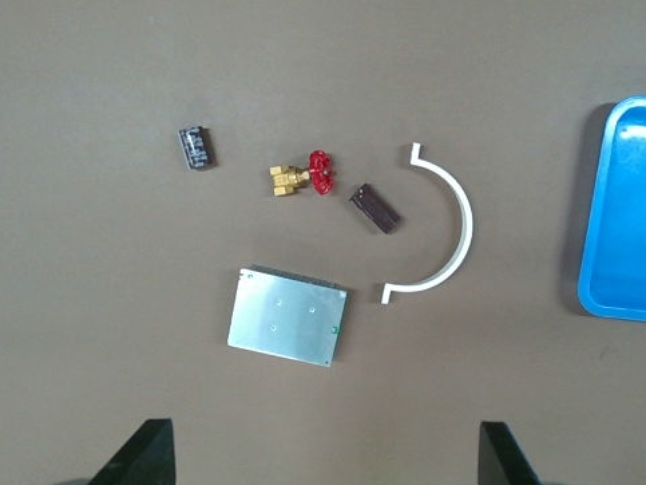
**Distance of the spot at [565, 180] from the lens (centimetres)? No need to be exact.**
62

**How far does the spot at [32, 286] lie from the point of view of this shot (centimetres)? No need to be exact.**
69

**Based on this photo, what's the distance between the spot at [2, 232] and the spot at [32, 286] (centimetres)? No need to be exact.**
8

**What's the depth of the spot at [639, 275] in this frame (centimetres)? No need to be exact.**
63

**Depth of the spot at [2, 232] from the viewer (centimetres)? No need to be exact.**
68

